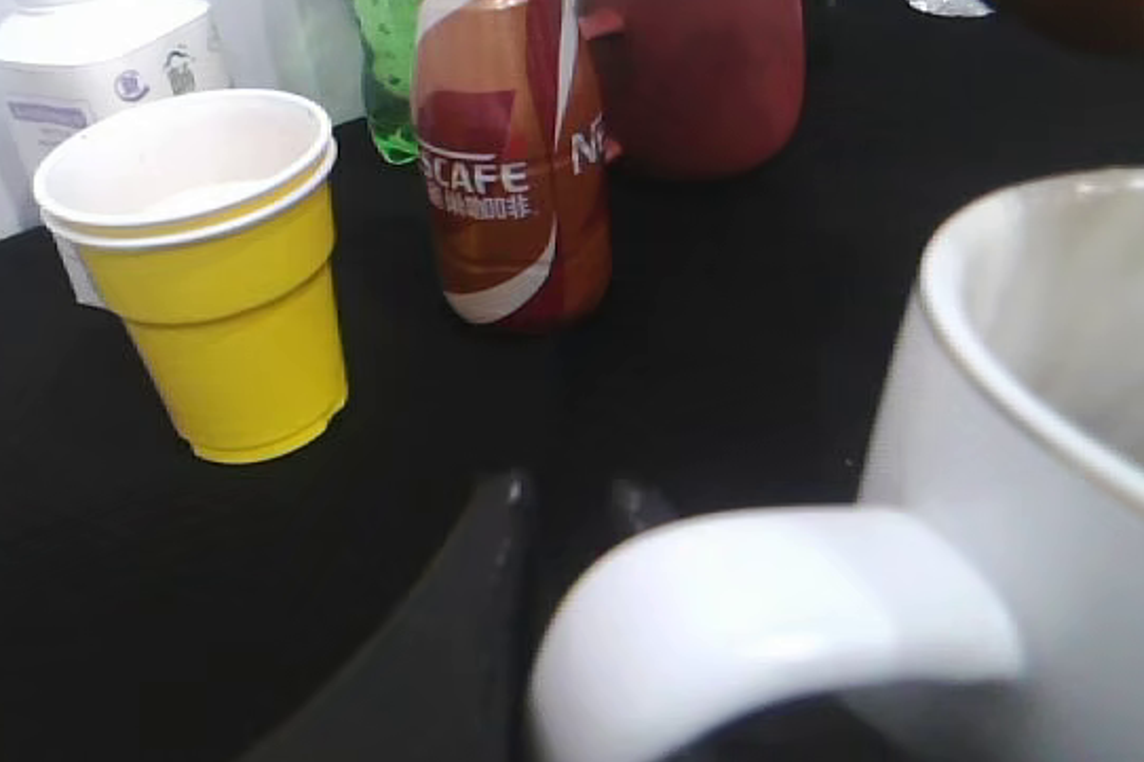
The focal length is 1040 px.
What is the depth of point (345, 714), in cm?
6.8
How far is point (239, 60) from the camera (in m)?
0.421
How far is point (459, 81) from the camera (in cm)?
27.7
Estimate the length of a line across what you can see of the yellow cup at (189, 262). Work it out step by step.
Actual span: about 9.7 cm
Edge pixels: (182, 95), (198, 456)
Span in the image = sqrt((198 - 182)^2 + (456 - 95)^2) = 361 px
